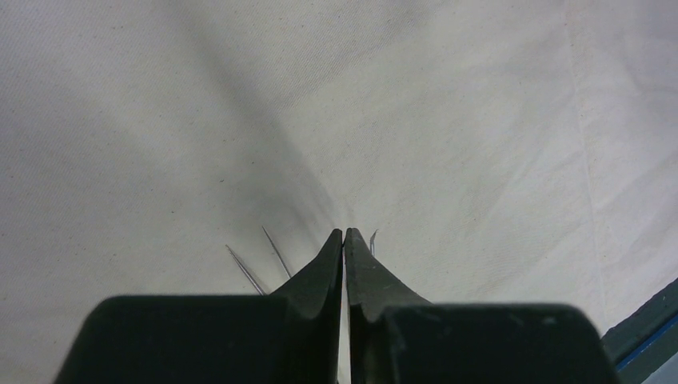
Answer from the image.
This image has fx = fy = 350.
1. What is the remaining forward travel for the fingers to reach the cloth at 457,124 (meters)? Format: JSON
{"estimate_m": 0.058}
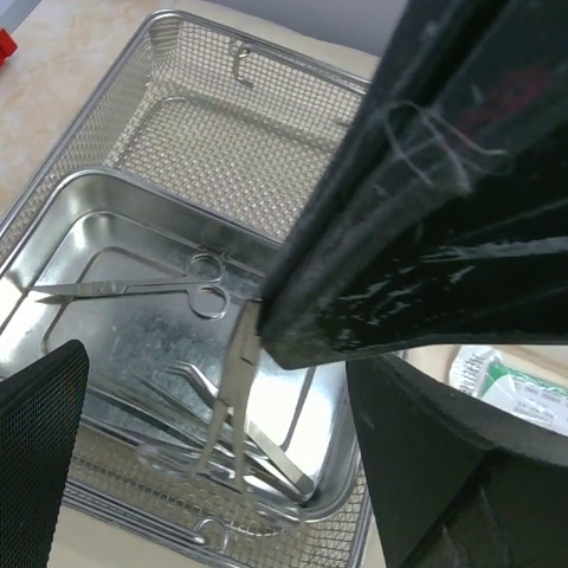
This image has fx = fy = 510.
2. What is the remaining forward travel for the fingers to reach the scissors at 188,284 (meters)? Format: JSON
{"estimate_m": 0.154}
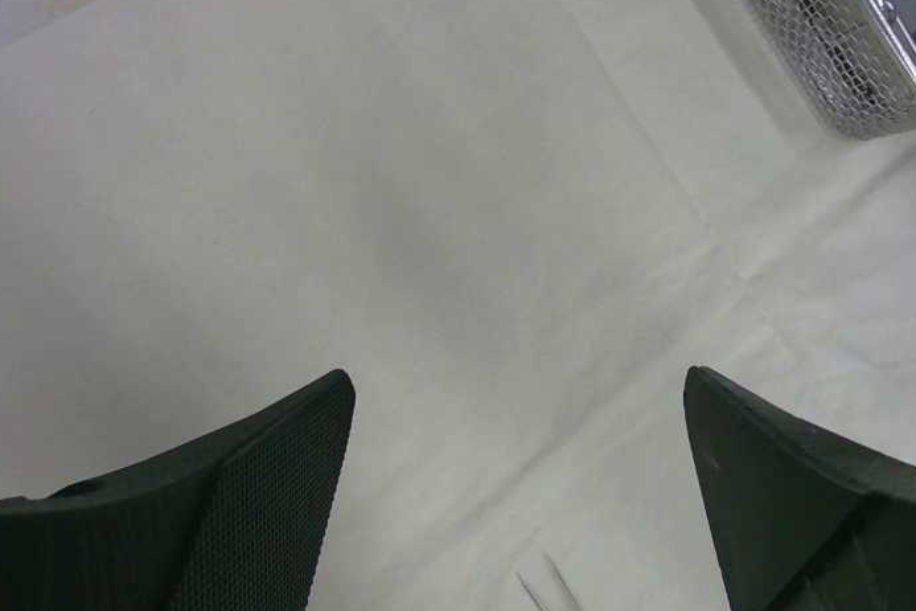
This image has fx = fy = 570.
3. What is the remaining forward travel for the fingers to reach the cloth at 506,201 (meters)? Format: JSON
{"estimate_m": 0.156}
